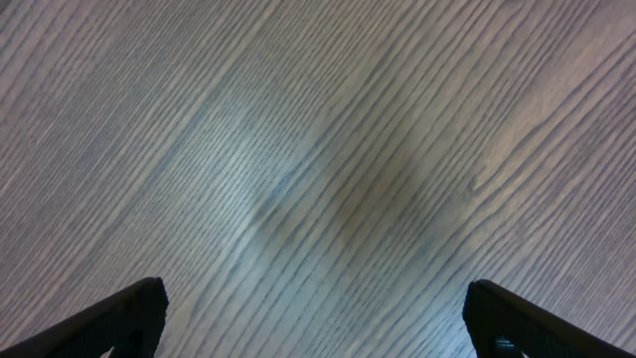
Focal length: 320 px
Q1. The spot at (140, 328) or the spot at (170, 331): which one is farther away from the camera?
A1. The spot at (170, 331) is farther.

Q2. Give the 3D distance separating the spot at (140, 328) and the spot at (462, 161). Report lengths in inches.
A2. About 9.5 inches apart.

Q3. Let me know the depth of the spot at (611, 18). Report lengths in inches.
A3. The spot at (611, 18) sits about 10.0 inches away.

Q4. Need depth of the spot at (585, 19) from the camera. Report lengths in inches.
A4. I'd say 10.0 inches.

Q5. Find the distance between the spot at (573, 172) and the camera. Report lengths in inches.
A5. The spot at (573, 172) sits about 10.0 inches away.

